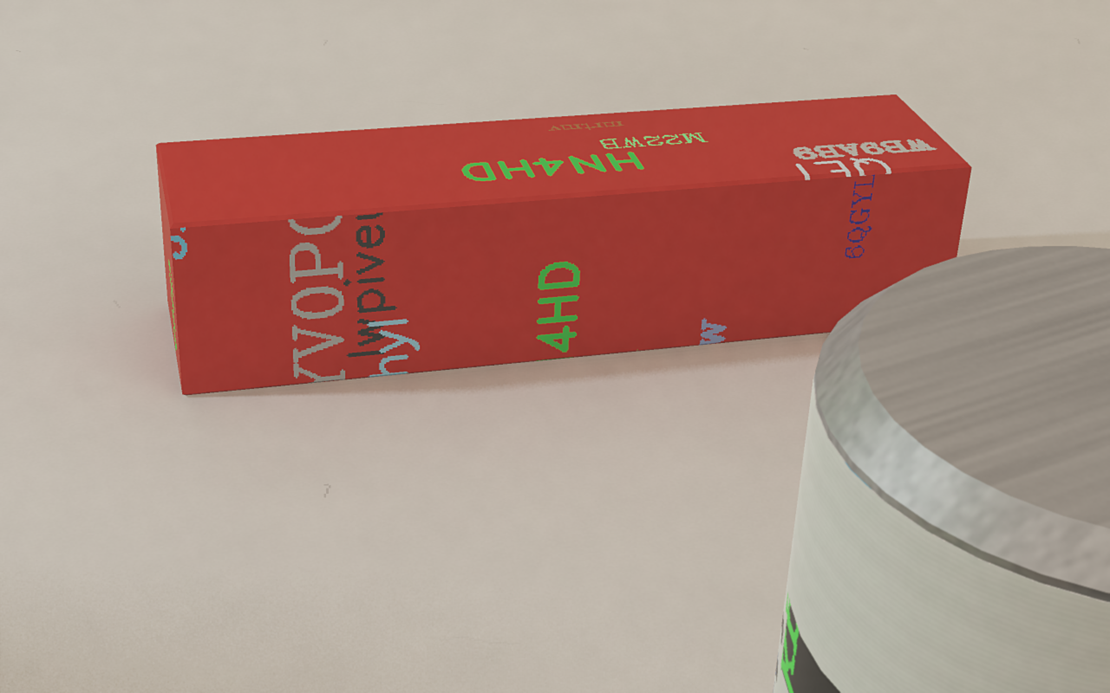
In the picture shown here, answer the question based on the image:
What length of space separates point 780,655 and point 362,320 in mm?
211

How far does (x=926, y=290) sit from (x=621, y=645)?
0.15m

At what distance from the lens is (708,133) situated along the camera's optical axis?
43.6cm

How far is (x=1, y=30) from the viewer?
0.59 meters

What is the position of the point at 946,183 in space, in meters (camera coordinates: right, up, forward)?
(0.090, 0.038, 0.428)

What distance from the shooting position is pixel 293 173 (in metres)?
0.41

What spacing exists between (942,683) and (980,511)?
1.9 cm

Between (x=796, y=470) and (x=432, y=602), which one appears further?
(x=796, y=470)

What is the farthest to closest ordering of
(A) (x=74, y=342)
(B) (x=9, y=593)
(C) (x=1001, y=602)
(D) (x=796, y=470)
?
(A) (x=74, y=342) → (D) (x=796, y=470) → (B) (x=9, y=593) → (C) (x=1001, y=602)

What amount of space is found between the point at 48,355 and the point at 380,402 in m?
0.08

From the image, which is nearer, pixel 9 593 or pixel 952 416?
pixel 952 416

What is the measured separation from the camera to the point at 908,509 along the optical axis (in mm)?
174

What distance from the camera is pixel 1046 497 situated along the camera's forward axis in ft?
0.56

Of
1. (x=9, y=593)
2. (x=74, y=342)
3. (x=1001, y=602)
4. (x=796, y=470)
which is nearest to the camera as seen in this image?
(x=1001, y=602)

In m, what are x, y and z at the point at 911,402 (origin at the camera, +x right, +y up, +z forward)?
(0.035, -0.006, 0.183)

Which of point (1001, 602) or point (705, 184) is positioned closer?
point (1001, 602)

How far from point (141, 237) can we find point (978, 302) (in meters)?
0.31

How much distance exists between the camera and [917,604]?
177mm

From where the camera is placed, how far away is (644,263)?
418mm

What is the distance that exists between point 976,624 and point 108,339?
292 millimetres

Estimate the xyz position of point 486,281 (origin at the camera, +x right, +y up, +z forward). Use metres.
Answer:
(-0.015, 0.014, 0.410)

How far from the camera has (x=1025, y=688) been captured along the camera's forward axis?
6.79 inches

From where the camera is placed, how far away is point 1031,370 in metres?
0.19
